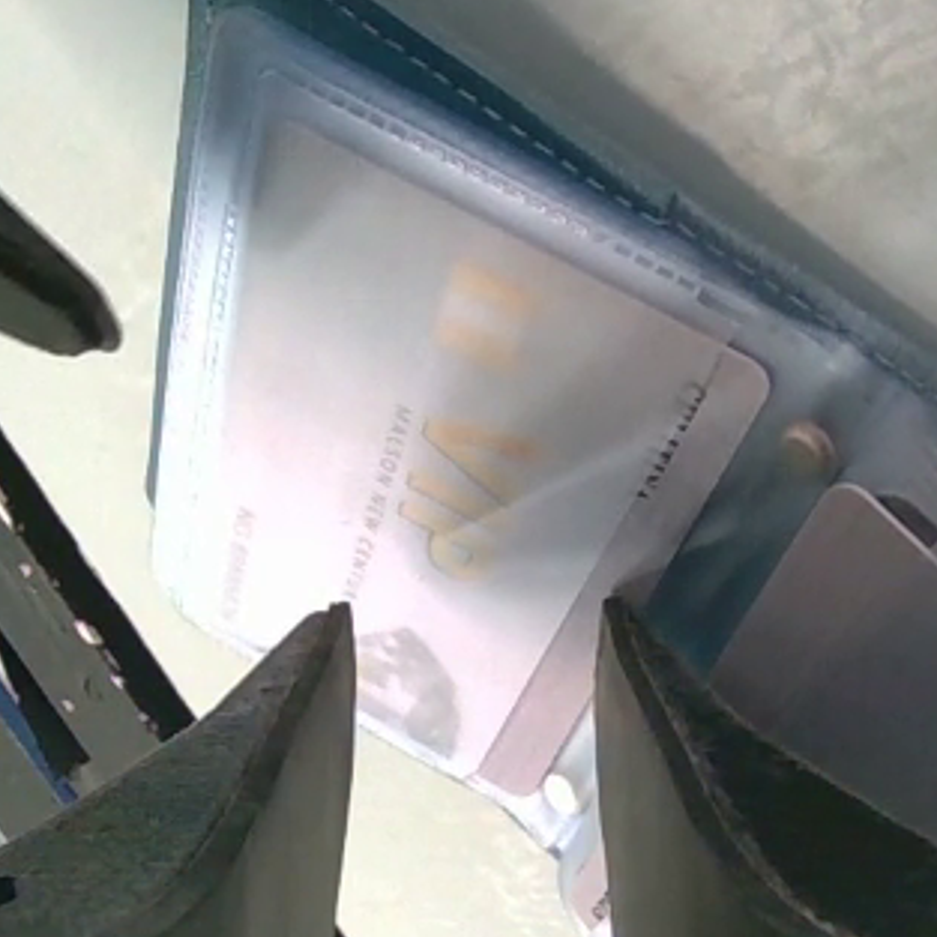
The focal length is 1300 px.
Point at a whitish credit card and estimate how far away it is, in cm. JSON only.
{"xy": [462, 393], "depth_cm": 13.3}
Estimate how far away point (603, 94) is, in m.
0.118
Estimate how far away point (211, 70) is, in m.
0.126
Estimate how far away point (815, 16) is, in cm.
10.2
